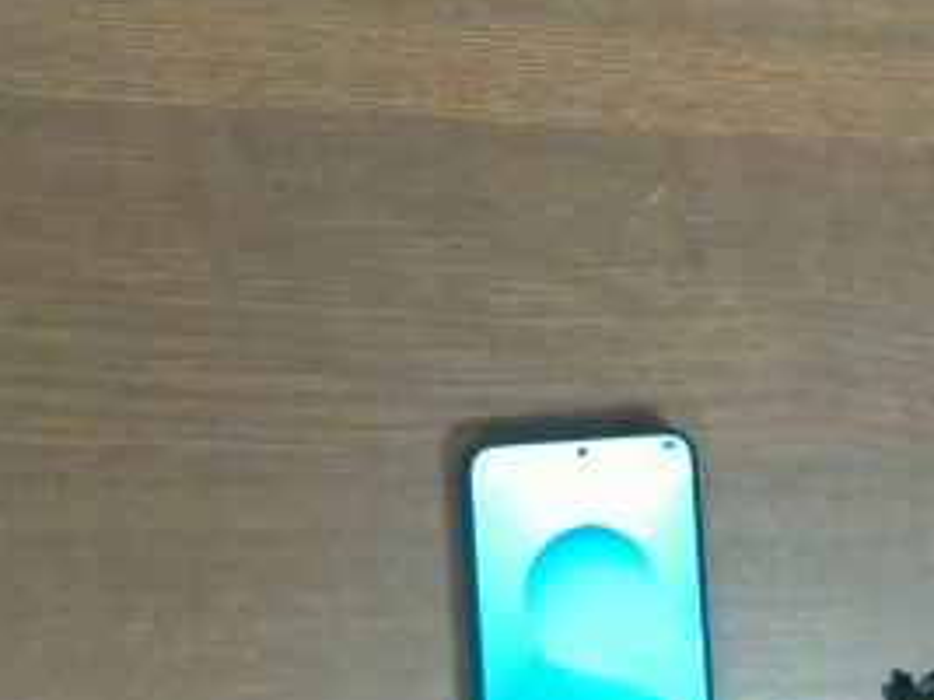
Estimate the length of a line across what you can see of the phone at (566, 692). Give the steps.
Actual span ≈ 7.2 cm
Edges: (480, 697), (707, 684)
Apparent span = √((707 - 480)² + (697 - 684)²) = 227 px
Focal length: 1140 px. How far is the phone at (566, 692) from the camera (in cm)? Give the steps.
Distance = focal length × actual span / apparent span = 1140 × 7.2 / 227 = 36.2 cm
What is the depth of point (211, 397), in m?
0.344
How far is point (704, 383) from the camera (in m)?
0.373
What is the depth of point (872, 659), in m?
0.378
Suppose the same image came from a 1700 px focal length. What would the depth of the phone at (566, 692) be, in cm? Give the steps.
Distance = focal length × actual span / apparent span = 1700 × 7.2 / 227 = 53.9 cm
